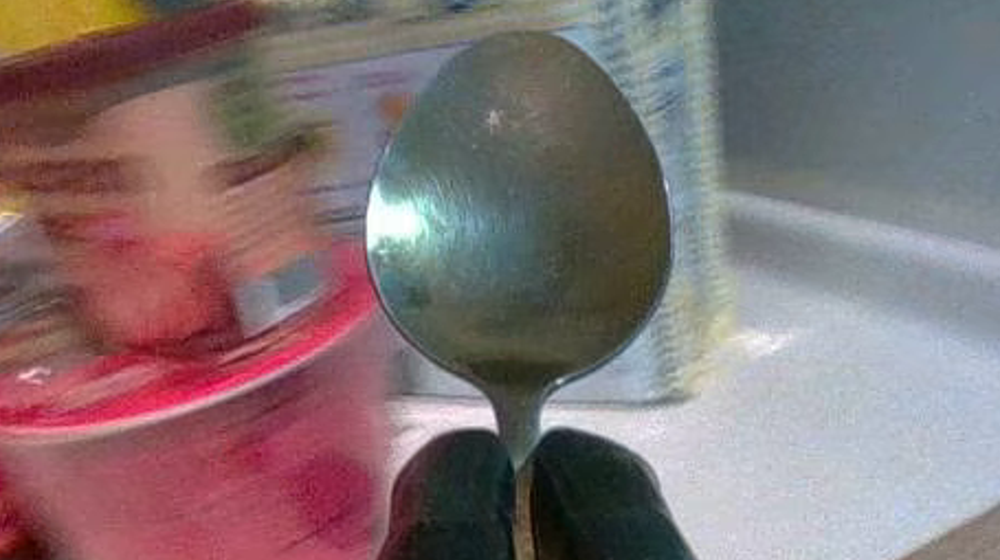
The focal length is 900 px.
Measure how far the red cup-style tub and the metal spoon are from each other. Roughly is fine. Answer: 14 cm
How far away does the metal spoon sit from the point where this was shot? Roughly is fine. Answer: 12 cm
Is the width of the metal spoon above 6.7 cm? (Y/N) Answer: N
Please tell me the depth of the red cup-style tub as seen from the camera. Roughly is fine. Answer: 23 cm
